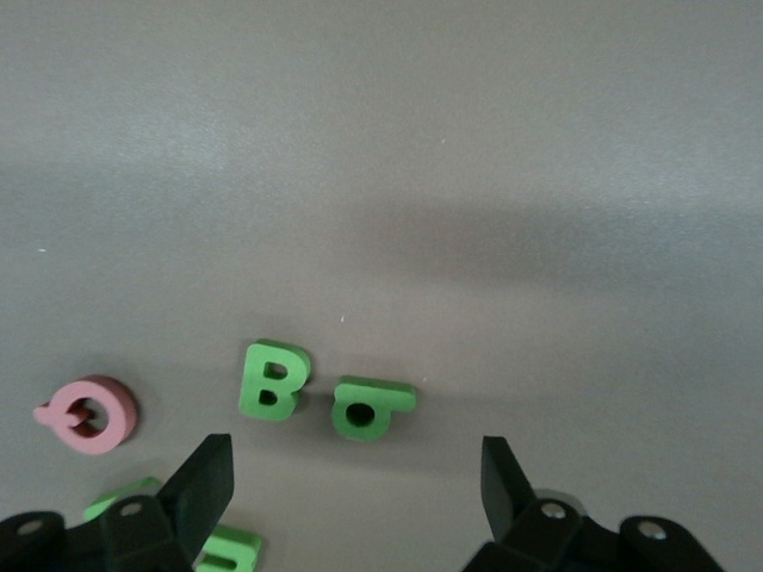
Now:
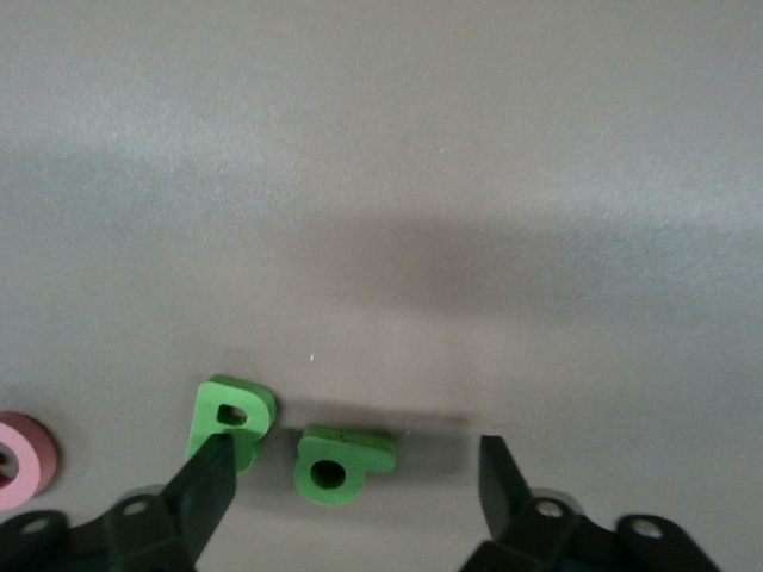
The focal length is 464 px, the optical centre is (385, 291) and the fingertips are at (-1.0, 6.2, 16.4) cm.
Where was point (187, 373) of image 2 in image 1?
[239, 337]
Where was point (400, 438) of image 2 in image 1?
[419, 383]
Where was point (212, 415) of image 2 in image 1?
[259, 371]
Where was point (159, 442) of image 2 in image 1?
[217, 396]
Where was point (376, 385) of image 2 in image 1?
[397, 339]
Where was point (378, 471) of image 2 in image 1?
[402, 410]
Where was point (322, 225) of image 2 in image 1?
[346, 208]
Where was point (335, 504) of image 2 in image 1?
[367, 440]
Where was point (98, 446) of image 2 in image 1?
[169, 401]
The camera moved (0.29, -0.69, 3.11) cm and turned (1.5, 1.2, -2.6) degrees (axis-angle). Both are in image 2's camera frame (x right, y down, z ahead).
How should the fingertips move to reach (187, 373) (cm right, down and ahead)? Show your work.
In image 1: (239, 337)
Lens distortion: small
Corrected for the turn = (239, 337) rotated by (-1.5, -1.2, 2.6) degrees = (226, 343)
Shift in x = 226 - 187 = 39 px
Pixels from centre = 226 - 385 = -159 px
Depth = (focal length · move right - pixels from centre · move ahead) / shift = (464 · 0.29 - (-159) · 3.11) / 39 = (134.56 - (-494.49)) / 39 = 629.05 / 39 = 16.1 cm
Right of the camera = (x - centre x) · depth / focal length = (187 - 385) · 16.1 / 464 = -6.9 cm
Down from the camera = (y - centre y) · depth / focal length = (373 - 291) · 16.1 / 464 = 2.8 cm
From the fingertips = (right, down, depth) - fingertips = (-6.9, 2.8, 16.1) - (-1.0, 6.2, 16.4) = (-5.9, -3.4, -0.3) cm
Would closing now pinch that exact spot? no
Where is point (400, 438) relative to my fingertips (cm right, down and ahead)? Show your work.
In image 1: (419, 383)
Lens distortion: small
Corrected for the turn = (419, 383) rotated by (-1.5, -1.2, 2.6) degrees = (405, 397)
Shift in y = 397 - 438 = -41 px
Pixels from centre = 397 - 291 = 106 px
Depth = (focal length · move down - pixels from centre · move ahead) / shift = (464 · (-0.69) - 106 · 3.11) / (-41) = (-320.16 - 329.66) / (-41) = -649.82 / (-41) = 15.8 cm
Right of the camera = (x - centre x) · depth / focal length = (400 - 385) · 15.8 / 464 = 0.5 cm
Down from the camera = (y - centre y) · depth / focal length = (438 - 291) · 15.8 / 464 = 5.0 cm
From the fingertips = (right, down, depth) - fingertips = (0.5, 5.0, 15.8) - (-1.0, 6.2, 16.4) = (1.5, -1.2, -0.6) cm
Would closing now pinch that exact spot? maybe
